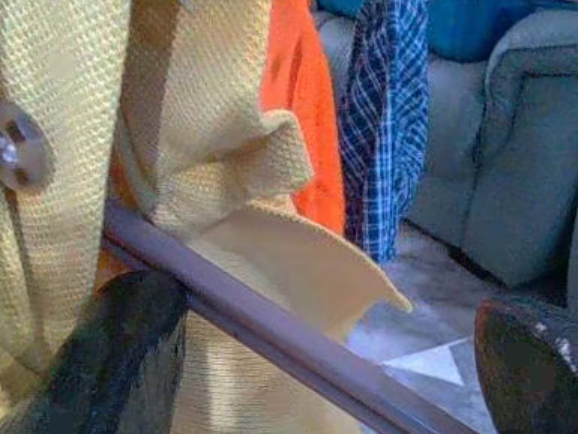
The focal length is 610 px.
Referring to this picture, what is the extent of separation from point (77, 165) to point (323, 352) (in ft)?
0.157

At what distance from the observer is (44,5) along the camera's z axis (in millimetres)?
75

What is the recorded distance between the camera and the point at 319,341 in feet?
0.329

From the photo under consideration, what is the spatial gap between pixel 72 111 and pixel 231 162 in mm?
32

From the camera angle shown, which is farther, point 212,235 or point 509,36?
point 509,36

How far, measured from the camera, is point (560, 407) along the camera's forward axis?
0.235 feet

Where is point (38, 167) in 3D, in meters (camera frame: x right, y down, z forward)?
(-0.034, -0.007, 0.082)

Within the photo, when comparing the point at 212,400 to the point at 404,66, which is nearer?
the point at 212,400

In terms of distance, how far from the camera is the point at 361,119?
0.751 meters

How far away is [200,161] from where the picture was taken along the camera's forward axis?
106 millimetres

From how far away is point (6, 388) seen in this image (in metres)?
0.086

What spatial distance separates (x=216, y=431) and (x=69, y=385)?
0.184ft

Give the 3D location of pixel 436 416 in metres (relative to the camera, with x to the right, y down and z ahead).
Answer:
(0.024, 0.032, 0.096)

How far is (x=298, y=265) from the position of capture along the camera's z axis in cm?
12.7

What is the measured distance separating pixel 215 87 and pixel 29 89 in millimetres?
28

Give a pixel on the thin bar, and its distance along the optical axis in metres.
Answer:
(305,362), 0.099 metres

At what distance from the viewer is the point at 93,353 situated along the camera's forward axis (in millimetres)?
71

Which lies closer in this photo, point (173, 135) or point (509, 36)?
point (173, 135)
